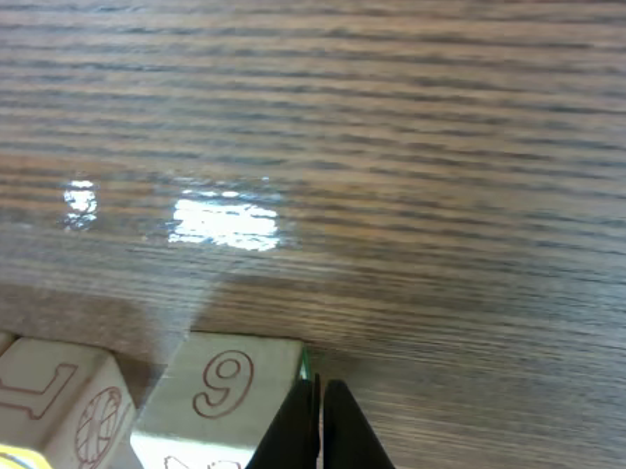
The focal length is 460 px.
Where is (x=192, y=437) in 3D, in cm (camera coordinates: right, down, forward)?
(-2.4, 4.0, 9.0)

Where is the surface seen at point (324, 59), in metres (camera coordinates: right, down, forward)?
(0.002, -0.027, 0.070)

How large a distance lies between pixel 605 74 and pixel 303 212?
2.09 inches

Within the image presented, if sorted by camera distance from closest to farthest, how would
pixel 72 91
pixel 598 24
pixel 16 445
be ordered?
1. pixel 598 24
2. pixel 72 91
3. pixel 16 445

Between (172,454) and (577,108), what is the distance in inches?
3.82

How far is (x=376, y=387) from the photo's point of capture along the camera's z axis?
0.369 feet

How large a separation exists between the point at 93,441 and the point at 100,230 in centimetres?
5.8

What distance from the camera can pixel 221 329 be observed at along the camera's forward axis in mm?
110

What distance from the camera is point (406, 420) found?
11.8 cm

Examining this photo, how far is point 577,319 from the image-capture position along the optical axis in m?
0.090

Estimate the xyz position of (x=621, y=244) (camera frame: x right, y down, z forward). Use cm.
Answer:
(5.4, 0.2, 7.9)

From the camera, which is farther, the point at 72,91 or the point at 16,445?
the point at 16,445

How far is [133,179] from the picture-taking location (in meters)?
0.090

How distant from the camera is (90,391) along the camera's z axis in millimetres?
115

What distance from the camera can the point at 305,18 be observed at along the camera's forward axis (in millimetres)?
67

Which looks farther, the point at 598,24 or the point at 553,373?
the point at 553,373

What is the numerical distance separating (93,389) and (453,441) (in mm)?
95

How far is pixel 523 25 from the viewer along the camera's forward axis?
0.063 metres

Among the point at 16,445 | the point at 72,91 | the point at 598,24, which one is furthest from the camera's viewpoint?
the point at 16,445

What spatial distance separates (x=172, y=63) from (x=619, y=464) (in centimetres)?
13.9

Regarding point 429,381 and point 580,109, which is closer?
point 580,109

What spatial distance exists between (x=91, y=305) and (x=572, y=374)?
0.114 metres

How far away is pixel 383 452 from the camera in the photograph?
63 mm
